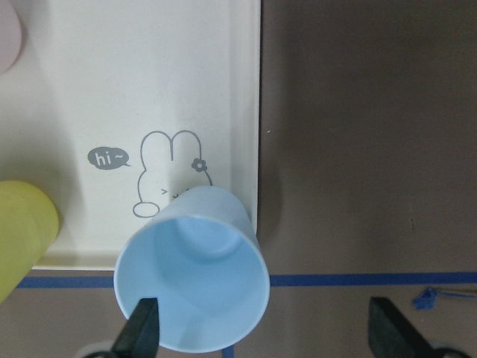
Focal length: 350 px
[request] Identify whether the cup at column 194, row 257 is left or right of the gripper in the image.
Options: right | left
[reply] left
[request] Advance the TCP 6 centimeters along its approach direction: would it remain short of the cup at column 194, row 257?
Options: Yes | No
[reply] Yes
